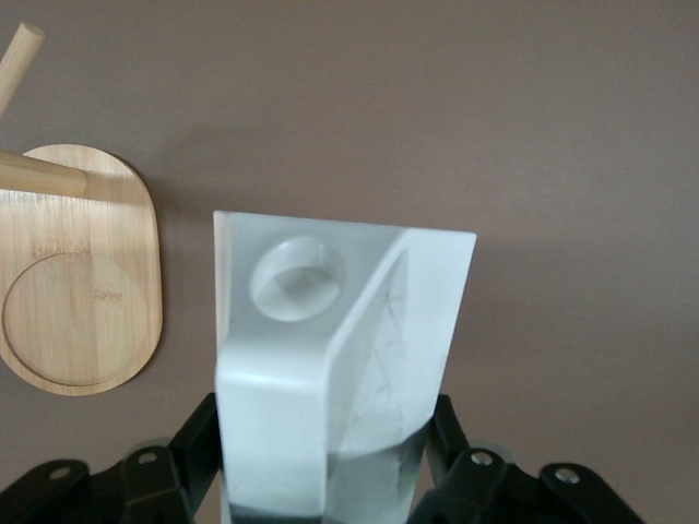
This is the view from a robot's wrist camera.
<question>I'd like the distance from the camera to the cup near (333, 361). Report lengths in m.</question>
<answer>0.101 meters</answer>
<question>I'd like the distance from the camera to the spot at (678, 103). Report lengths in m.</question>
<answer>0.452 meters</answer>
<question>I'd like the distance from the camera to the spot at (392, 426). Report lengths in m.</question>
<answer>0.136 meters</answer>
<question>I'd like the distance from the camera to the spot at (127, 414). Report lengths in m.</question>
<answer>0.393 meters</answer>
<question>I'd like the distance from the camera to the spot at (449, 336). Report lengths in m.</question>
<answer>0.136 meters</answer>
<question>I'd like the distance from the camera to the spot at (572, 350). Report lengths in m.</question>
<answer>0.466 meters</answer>
